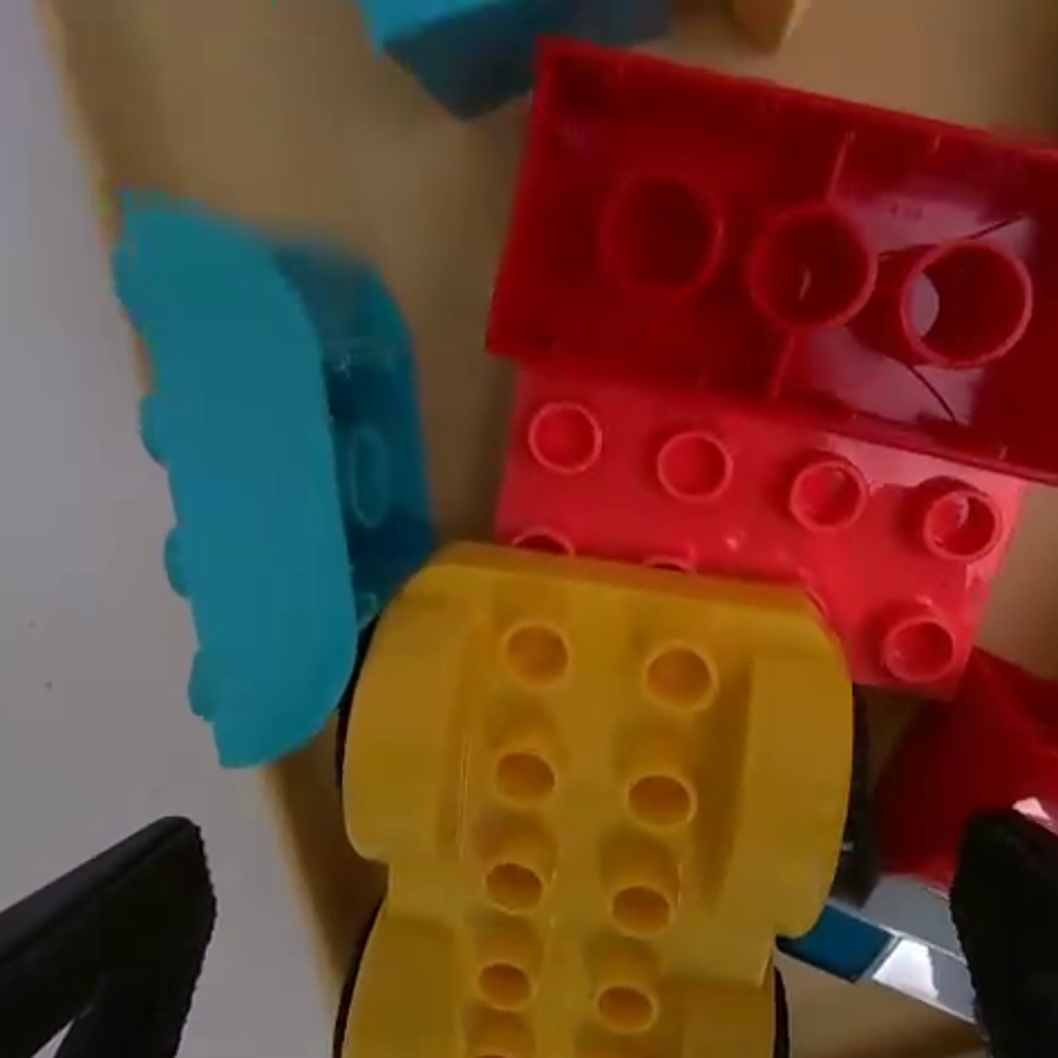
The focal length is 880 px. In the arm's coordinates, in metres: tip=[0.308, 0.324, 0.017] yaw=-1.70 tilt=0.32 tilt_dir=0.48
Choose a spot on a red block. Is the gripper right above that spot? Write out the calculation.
Red block: pixel (652, 522)
Spot straight below the gripper: (592, 839)
Gap right in the picture ≈ 0.005 m
Gap up in the picture ≈ 0.035 m
Picture right, in the arm's axes = (cos(yaw), sin(yaw)) = (cos(-1.70), sin(-1.70)) = (-0.129, -0.992)
Picture up, in the arm's axes = (-sin(yaw), cos(yaw)) = (0.992, -0.129)
Move = gap right × picture right + gap up × picture up = 0.005 × (-0.129, -0.992) + 0.035 × (0.992, -0.129) = (0.034, -0.009) m
Goal = tip + move = (0.308, 0.324) + (0.034, -0.009) = (0.342, 0.315) m
Distance to move = √(0.034² + (-0.009)²) = 0.035 m
Lined up (within 0.02 m)? 0.035 ≥ 0.02, so no
